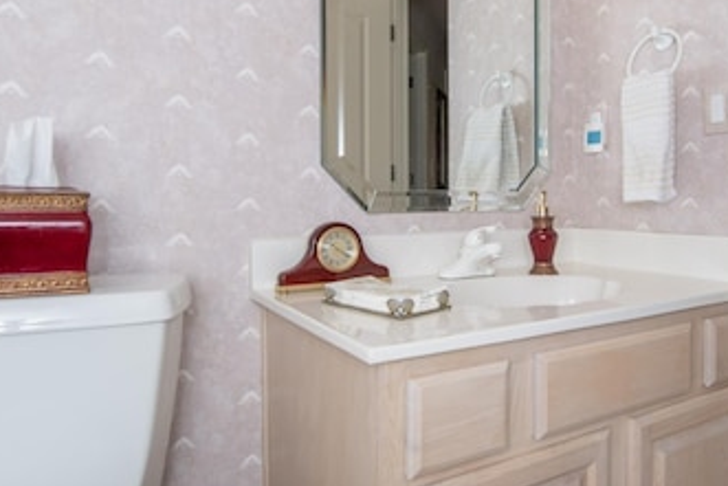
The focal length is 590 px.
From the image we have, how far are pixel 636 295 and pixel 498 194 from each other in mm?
536

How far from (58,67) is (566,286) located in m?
1.19

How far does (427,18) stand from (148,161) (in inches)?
29.5

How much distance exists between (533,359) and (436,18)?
3.01 ft

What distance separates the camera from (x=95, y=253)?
1.17 m

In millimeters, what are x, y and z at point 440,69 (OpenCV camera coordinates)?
(208, -457, 1487)

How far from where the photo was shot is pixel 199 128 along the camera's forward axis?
1.24 meters

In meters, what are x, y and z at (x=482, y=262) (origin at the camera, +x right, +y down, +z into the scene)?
(0.30, 0.04, 1.42)

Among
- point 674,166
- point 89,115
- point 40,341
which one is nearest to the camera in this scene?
point 40,341

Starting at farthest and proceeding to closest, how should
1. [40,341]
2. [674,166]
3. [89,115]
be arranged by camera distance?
[674,166]
[89,115]
[40,341]

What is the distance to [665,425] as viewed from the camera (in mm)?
1131

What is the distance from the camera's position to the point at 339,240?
1.33 metres

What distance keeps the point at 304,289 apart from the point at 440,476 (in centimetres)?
51

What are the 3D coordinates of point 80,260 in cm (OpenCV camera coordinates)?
(-42, 2, 96)

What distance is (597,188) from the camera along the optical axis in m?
1.64

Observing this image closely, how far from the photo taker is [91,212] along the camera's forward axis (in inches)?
46.3

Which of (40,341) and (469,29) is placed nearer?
(40,341)

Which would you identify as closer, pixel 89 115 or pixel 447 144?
pixel 89 115

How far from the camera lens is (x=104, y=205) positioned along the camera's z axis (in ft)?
3.87

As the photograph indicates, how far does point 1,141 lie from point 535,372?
1.00 meters

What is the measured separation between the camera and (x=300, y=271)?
1.28m

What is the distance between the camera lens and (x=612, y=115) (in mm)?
1569

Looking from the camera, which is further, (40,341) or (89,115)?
(89,115)
